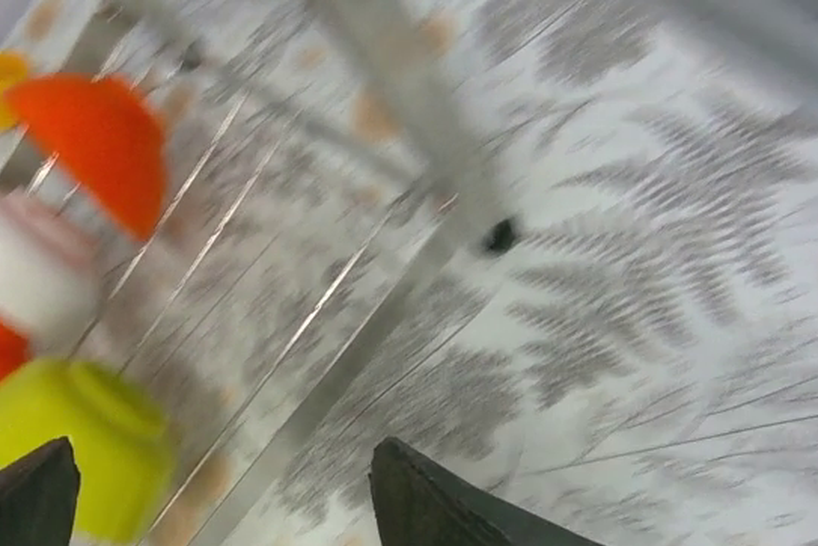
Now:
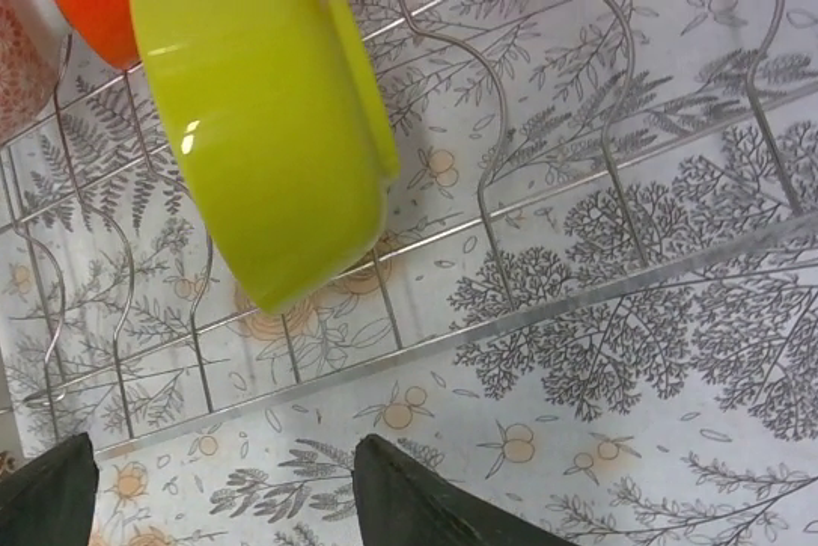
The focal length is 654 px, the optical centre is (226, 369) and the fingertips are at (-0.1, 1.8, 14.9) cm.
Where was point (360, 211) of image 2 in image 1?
[145, 473]
